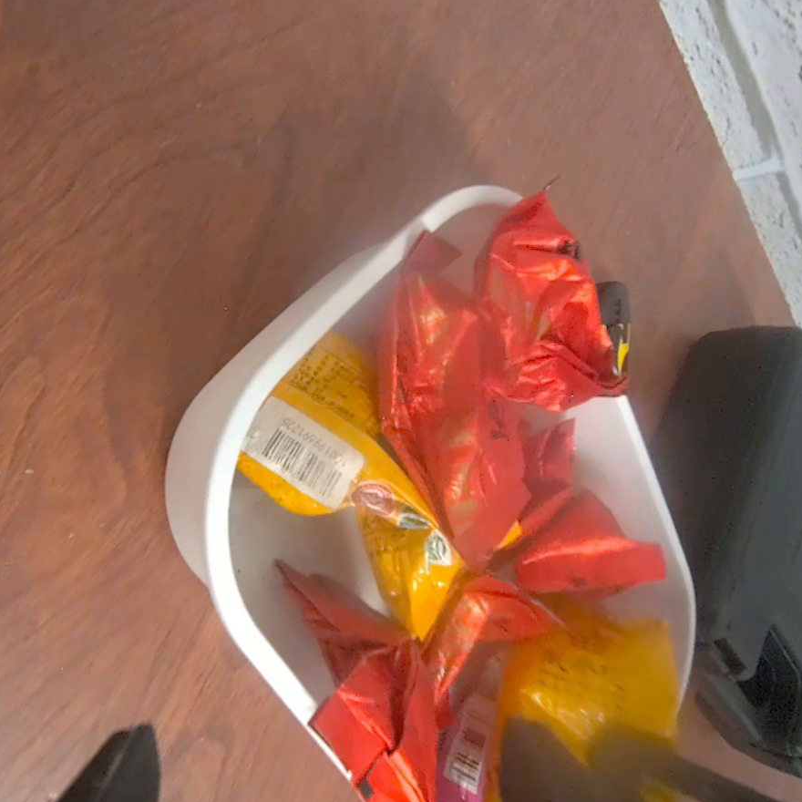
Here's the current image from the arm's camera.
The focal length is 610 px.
Scanning the photo from its right edge to its left, does the centre come before or after the white storage box near [210, 498]? before
Sorting detections by x descending, would the red sachet near [532, 278] come after or before an object sitting exactly at the image centre? before
